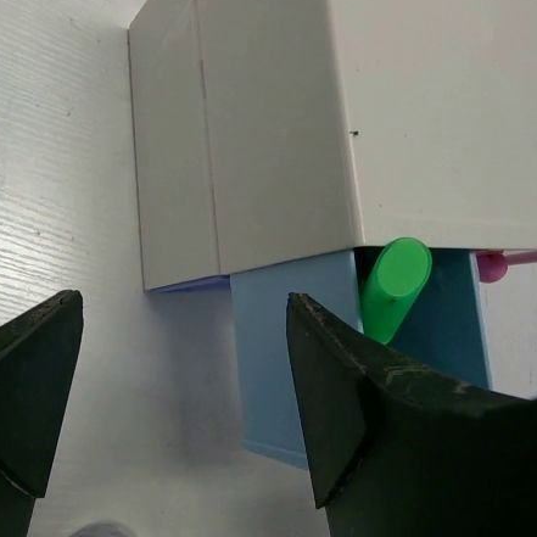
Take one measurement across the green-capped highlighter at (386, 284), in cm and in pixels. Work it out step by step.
Real span ≈ 1.6 cm
Opposite edges: (369, 276), (415, 299)
Apparent span = √((415 − 369)² + (299 − 276)²) = 51 px
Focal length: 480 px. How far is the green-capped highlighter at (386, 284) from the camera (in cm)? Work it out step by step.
Distance = focal length × real span / apparent span = 480 × 1.6 / 51 = 15.1 cm
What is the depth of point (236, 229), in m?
0.205
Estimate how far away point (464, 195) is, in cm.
18.1
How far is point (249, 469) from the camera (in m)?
0.297
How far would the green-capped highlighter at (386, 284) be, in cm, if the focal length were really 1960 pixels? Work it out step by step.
Distance = focal length × real span / apparent span = 1960 × 1.6 / 51 = 61.5 cm
